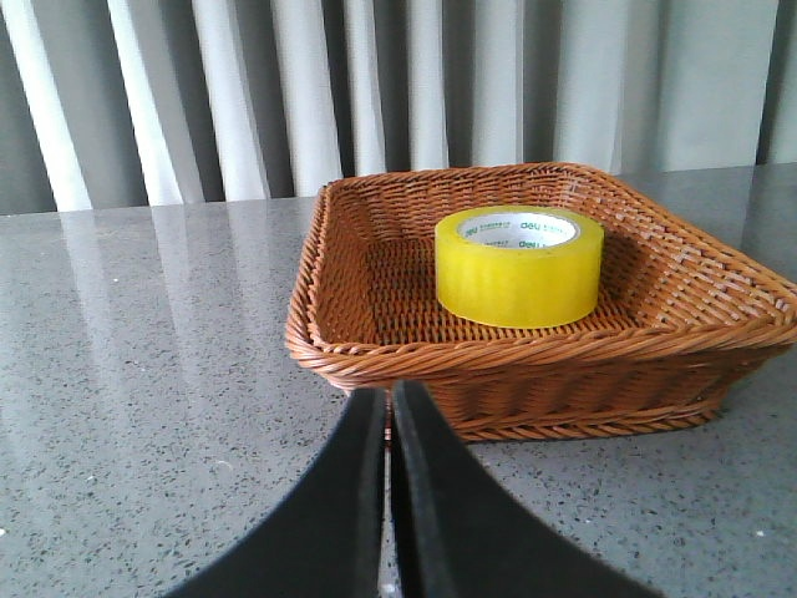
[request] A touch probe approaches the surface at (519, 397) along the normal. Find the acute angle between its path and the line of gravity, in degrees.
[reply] 63
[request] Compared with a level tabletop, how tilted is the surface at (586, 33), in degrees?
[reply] 86
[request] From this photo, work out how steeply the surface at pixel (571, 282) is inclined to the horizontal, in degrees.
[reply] 88
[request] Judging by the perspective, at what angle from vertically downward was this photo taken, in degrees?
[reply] 65
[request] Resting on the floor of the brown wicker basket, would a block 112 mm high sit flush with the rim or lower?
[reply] No
